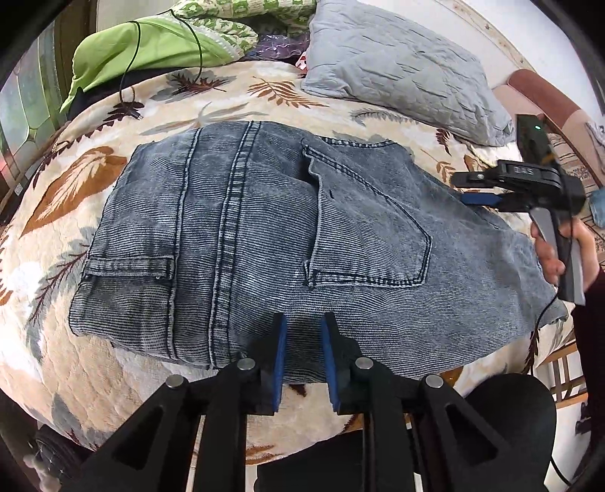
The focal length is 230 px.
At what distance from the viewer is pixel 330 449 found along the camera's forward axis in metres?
0.143

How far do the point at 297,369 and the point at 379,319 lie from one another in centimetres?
5.9

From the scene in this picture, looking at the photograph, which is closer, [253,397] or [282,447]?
[253,397]

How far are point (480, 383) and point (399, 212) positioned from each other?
20.6cm

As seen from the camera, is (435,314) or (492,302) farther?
(492,302)

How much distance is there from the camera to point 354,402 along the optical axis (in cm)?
6.0

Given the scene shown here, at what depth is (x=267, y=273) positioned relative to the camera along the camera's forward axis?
124 millimetres

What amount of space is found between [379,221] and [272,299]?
0.099 metres

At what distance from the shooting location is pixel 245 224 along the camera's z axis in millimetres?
126

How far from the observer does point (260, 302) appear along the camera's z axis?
120 millimetres

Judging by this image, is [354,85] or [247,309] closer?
[247,309]

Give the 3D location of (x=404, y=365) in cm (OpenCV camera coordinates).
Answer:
(5.8, 5.9, 11.3)

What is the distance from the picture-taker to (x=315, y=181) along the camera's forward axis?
5.91 inches

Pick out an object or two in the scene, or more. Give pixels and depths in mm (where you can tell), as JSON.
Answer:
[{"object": "pants", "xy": [265, 235], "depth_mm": 126}, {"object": "black cable", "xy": [132, 61]}, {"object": "bed", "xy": [114, 379]}]

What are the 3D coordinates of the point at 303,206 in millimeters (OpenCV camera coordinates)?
(1, -31, 134)

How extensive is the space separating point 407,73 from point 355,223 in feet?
1.596

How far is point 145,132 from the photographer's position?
0.228m

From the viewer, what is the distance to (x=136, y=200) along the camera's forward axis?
118 mm
